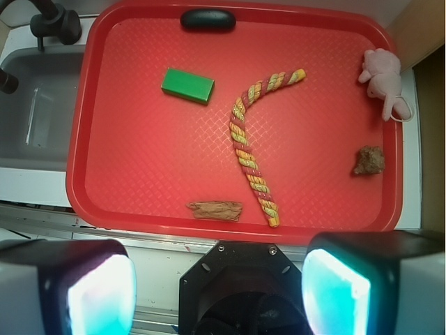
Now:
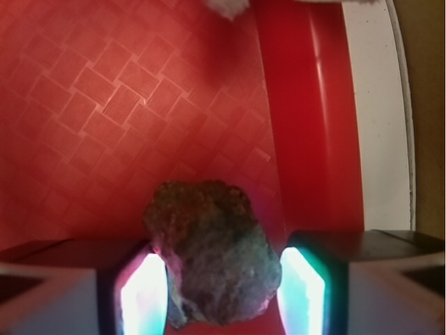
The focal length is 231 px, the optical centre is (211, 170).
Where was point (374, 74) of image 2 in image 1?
[409, 135]
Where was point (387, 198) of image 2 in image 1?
[411, 173]
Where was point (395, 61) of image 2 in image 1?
[417, 133]
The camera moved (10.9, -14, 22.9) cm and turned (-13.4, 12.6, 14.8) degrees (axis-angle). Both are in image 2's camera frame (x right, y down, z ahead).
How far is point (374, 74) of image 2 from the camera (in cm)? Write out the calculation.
In image 1: (409, 135)
Lens distortion: too large to triangulate
Estimated depth ≈ 8.5 cm
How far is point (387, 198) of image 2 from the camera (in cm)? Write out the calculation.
In image 1: (411, 173)
Lens distortion: too large to triangulate
Estimated depth ≈ 9.4 cm
